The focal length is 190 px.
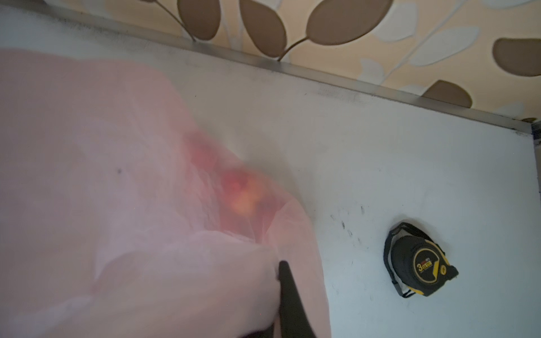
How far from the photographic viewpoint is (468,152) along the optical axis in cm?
32.4

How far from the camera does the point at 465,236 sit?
0.290 m

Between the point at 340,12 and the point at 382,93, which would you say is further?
the point at 382,93

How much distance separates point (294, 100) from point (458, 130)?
0.293 m

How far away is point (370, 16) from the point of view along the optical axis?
0.832 ft

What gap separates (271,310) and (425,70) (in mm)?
395

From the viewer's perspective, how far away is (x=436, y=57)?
0.286 metres

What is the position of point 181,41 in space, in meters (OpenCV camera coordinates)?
(-0.176, -0.211, 0.348)

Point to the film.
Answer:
[117, 219]

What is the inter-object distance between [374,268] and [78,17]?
2.068 ft

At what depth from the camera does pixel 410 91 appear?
13.96 inches

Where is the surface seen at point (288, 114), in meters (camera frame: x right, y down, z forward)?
(0.020, -0.077, 0.315)

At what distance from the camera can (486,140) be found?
0.333m

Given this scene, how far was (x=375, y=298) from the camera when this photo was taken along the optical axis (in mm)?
260

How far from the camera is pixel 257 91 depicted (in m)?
0.321

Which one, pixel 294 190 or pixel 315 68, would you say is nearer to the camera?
pixel 294 190

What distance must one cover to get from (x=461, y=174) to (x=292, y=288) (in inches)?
15.17
